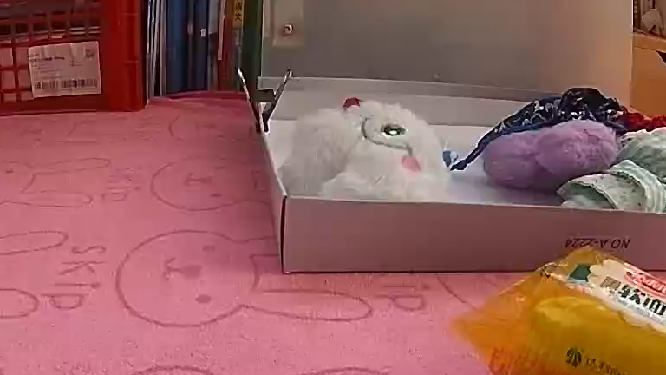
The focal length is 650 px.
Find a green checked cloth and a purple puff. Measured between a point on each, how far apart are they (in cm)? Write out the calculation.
Green checked cloth: pixel (648, 180), depth ≈ 30.6 cm
Purple puff: pixel (552, 154), depth ≈ 33.9 cm
Offset in the image plane ≈ 4.6 cm
Depth offset = 33.9 − 30.6 = 3.3 cm
Distance = √(offset in the image plane² + depth offset²) = √(4.6² + 3.3²) = 5.7 cm
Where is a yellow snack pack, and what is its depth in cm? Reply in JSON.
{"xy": [622, 354], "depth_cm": 17.9}
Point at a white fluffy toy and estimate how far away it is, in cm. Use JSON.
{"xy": [362, 154], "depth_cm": 29.3}
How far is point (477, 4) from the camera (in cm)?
48.1
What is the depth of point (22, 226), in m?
0.305
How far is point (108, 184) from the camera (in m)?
0.354
